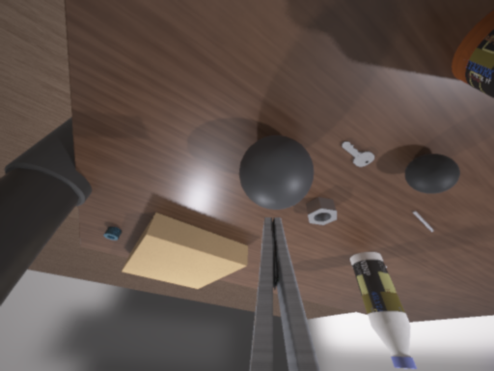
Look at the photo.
Prompt: What's the distance from the claw tips to the key at (358, 156)?
Options: 6 cm | 4 cm | 9 cm | 15 cm
Response: 15 cm

Prompt: What's the distance from the claw tips to the bottle at (383, 307)?
Options: 55 cm | 87 cm | 35 cm
Response: 35 cm

Prompt: What's the distance from the claw tips to the nut at (321, 207)?
Options: 16 cm | 23 cm
Response: 16 cm

Prompt: What's the distance from the claw tips to the driver bit at (419, 216)?
Options: 30 cm | 54 cm | 97 cm
Response: 30 cm

Prompt: What's the distance from the claw tips to the box at (183, 254)?
Options: 18 cm | 8 cm | 28 cm | 12 cm
Response: 28 cm

